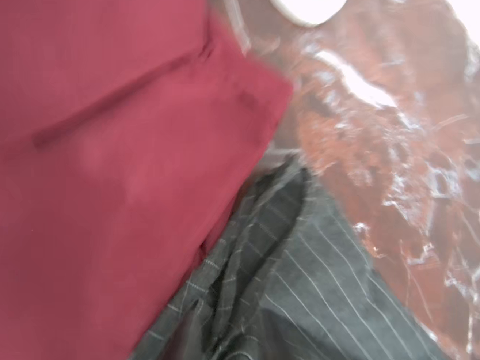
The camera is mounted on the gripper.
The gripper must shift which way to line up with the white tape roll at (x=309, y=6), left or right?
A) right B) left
A)
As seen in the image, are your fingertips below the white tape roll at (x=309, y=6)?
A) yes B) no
A)
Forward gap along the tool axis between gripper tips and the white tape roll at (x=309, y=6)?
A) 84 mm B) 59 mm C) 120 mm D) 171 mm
D)
